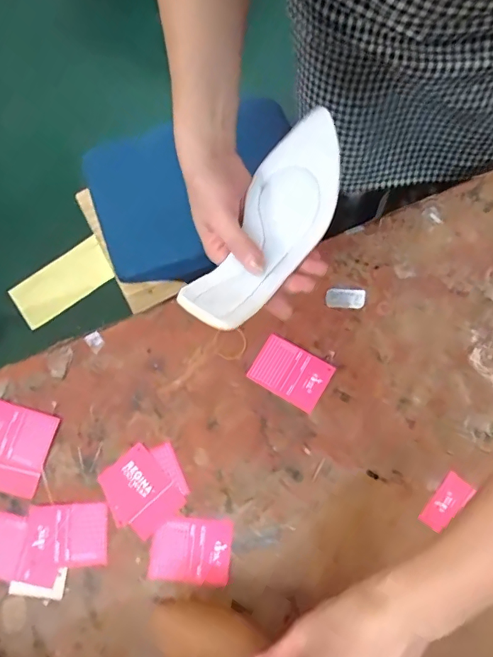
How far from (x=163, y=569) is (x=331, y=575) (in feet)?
0.50

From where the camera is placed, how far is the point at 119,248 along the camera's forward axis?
2.372 ft

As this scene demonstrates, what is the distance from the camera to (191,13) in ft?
1.26

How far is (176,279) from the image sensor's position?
2.348 feet

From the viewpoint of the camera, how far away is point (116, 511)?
0.45 metres

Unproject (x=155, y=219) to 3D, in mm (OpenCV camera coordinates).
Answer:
(-146, -174, 758)

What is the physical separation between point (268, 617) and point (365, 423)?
194 millimetres

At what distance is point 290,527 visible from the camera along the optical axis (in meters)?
0.45

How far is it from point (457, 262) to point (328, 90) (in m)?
0.28

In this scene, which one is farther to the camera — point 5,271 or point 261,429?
point 5,271

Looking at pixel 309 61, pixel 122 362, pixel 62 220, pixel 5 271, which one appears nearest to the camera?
pixel 122 362

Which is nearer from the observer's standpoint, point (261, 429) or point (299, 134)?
point (299, 134)

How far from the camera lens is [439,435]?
455 millimetres

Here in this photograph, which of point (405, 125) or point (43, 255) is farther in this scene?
point (43, 255)

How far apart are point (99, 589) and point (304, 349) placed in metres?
0.29

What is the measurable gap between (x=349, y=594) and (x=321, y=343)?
23.6 cm

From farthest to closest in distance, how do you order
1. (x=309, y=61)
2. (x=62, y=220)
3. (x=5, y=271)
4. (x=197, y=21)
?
(x=62, y=220) > (x=5, y=271) > (x=309, y=61) > (x=197, y=21)

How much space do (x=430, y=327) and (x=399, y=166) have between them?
1.083 feet

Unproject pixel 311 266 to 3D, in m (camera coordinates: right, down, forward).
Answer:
(0.055, -0.053, 0.402)

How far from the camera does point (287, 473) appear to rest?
0.45 metres

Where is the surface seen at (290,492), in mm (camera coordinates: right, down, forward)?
(42, 155, 449)

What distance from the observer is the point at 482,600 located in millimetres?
278

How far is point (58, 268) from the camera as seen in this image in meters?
1.28
